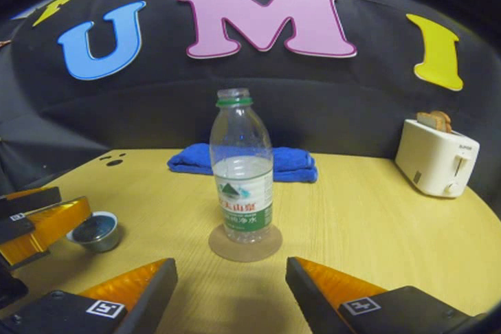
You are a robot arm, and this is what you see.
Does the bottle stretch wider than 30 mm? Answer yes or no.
Yes
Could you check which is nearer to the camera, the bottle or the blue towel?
bottle
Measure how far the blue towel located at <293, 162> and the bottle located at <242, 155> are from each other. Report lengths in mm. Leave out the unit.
277
